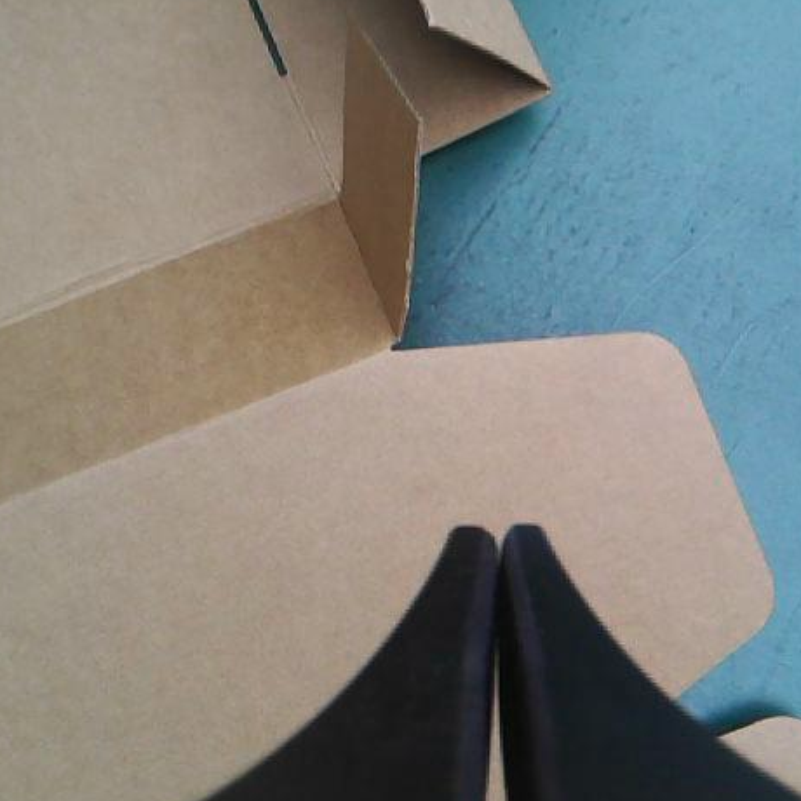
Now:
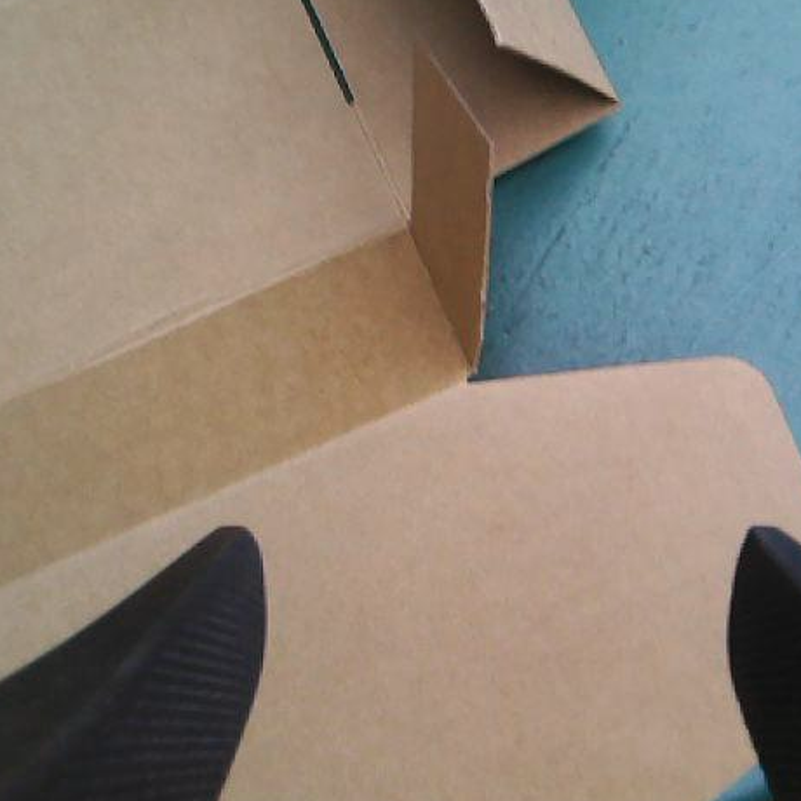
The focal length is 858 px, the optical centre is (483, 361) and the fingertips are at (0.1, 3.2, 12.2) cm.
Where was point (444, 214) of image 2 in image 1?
[373, 188]
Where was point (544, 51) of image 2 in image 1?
[477, 35]
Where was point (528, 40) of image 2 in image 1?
[461, 24]
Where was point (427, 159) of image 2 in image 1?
[358, 134]
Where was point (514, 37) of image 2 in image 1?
[447, 20]
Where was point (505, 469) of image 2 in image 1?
[428, 434]
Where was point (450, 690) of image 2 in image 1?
[366, 643]
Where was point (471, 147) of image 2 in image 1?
[401, 124]
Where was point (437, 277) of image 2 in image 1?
[365, 248]
